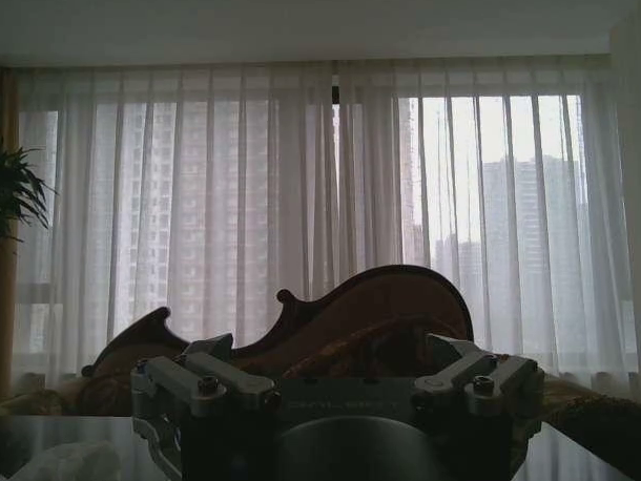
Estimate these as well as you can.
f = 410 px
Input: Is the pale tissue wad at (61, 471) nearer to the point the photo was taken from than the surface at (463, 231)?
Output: yes
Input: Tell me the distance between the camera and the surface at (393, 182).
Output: roughly 2.49 meters
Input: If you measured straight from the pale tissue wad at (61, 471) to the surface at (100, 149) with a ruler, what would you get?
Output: roughly 2.57 meters
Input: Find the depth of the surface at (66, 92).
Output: roughly 2.56 meters
